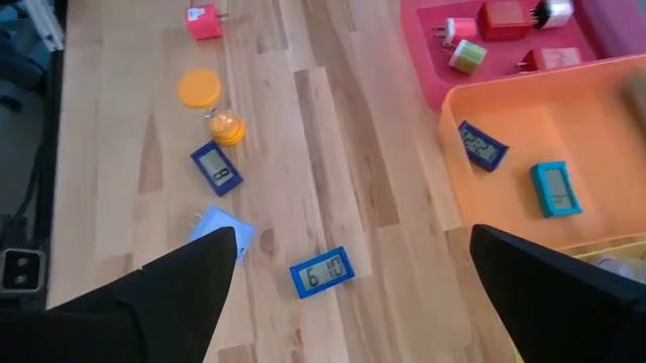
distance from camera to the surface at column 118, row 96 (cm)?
about 44.0 cm
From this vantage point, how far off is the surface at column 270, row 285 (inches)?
about 14.0 in
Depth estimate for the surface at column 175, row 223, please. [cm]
about 38.1 cm
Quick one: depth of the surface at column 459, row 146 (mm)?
about 333 mm
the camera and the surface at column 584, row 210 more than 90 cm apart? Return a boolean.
false
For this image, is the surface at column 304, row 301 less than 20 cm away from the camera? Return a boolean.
false
